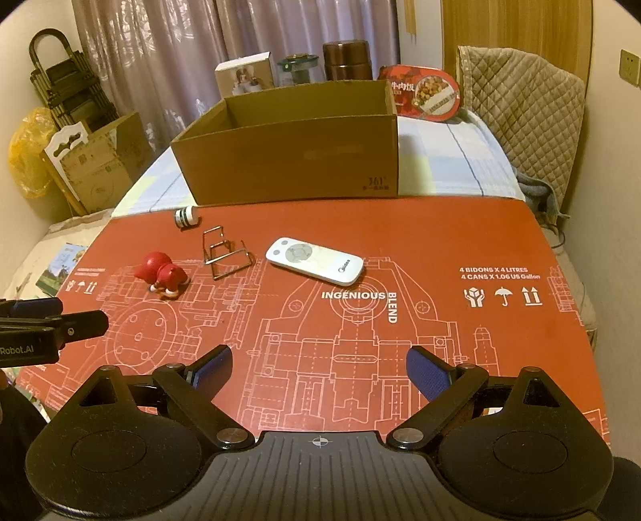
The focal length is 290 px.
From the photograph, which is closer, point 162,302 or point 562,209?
point 162,302

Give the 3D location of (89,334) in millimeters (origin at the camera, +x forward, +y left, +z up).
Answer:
(160, 160, -40)

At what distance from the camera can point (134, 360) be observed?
0.955ft

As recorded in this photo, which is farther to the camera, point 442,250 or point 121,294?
point 121,294

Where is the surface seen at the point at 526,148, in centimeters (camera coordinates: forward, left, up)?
(63.4, -57.5, 35.9)

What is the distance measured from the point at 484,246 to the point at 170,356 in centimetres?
39.0

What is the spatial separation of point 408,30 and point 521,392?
122.1 cm

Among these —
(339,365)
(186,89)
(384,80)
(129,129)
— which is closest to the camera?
(339,365)

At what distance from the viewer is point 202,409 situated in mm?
67

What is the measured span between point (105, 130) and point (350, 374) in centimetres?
145.6

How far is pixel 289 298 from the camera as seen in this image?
324mm

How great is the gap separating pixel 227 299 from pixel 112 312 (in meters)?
0.186

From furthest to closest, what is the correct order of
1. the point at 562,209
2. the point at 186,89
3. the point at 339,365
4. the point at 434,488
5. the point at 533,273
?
1. the point at 186,89
2. the point at 562,209
3. the point at 533,273
4. the point at 339,365
5. the point at 434,488

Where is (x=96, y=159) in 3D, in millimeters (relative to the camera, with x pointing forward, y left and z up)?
(975, 990, 522)

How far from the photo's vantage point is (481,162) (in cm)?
45.7

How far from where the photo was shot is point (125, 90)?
1.333 m

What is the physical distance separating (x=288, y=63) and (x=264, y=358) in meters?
0.634

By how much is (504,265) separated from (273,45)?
1.542 metres

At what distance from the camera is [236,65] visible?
0.547 meters

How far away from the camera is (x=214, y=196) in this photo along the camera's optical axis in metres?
0.456

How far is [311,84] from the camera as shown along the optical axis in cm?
47.5

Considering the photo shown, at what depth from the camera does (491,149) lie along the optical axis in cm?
50.7

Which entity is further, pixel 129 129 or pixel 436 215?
pixel 129 129
